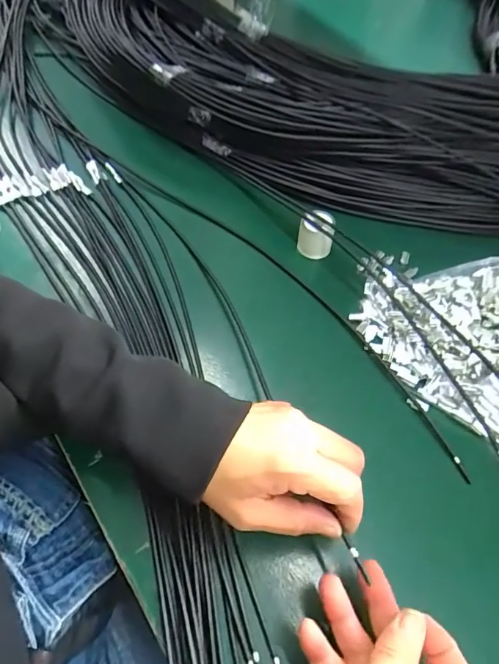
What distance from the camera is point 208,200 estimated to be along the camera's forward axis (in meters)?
0.534

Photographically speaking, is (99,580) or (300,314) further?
(300,314)

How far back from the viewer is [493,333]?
1.382 feet

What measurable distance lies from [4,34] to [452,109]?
592 mm

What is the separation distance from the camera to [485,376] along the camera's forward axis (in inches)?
14.91

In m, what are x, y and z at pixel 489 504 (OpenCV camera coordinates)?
(0.242, 0.174, 0.472)

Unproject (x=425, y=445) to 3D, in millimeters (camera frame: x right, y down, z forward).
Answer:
(178, 115, 473)

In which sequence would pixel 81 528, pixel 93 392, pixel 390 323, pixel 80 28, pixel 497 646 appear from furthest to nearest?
pixel 80 28 → pixel 497 646 → pixel 390 323 → pixel 81 528 → pixel 93 392

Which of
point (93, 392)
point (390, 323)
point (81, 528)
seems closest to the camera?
point (93, 392)

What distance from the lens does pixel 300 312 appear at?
44.6 cm

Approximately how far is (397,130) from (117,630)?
546 mm

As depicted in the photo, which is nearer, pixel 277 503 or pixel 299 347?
pixel 277 503

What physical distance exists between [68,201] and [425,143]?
38.2cm

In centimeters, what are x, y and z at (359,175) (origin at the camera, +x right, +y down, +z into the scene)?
(11.9, -17.0, 50.7)

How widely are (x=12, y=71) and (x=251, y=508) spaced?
0.613m

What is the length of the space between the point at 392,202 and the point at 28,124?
435mm

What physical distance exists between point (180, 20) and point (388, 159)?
303mm

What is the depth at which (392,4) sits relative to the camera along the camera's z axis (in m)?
0.760

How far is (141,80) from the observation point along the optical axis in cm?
51.4

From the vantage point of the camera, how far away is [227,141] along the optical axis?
1.719 feet

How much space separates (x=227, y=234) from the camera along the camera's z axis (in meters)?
0.479

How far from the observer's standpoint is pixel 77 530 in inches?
14.61

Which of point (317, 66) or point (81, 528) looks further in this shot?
point (317, 66)
